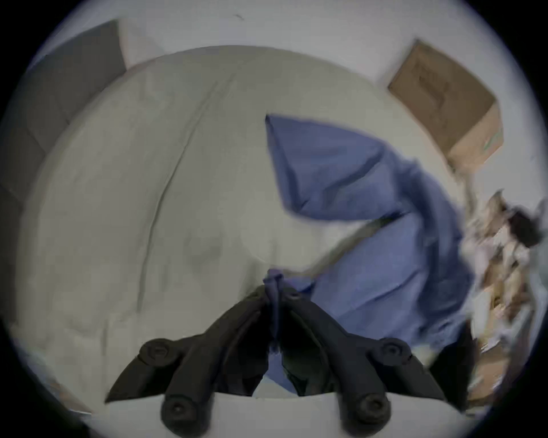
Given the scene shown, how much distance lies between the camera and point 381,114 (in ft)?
1.133

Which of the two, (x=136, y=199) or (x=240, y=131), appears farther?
(x=240, y=131)

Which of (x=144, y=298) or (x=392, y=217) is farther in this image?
(x=392, y=217)

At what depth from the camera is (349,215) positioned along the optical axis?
0.548ft

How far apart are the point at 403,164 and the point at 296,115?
0.217 metres

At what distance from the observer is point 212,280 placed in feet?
0.405

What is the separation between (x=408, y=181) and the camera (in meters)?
0.211

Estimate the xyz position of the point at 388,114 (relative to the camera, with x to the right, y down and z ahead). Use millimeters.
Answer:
(373, -346, 371)

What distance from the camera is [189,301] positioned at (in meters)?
0.114

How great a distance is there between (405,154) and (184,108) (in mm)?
464

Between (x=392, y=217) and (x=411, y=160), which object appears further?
(x=411, y=160)

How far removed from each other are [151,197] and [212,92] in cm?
22.4

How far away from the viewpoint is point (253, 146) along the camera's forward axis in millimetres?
182

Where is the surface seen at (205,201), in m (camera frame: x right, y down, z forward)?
(-0.065, -0.018, 0.145)

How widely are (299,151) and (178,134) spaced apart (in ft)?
0.524

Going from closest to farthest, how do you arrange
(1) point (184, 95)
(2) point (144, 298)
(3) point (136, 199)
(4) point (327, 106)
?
(2) point (144, 298) < (3) point (136, 199) < (1) point (184, 95) < (4) point (327, 106)

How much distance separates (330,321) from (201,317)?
0.351ft

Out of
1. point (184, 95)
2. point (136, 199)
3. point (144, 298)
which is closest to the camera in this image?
point (144, 298)

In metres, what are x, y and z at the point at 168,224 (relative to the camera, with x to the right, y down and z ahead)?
(-0.098, 0.005, 0.130)

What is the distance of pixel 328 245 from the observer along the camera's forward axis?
0.155m

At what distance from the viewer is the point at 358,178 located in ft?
0.627

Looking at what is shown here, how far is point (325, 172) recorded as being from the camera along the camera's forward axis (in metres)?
0.181

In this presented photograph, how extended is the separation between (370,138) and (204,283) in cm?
33.5
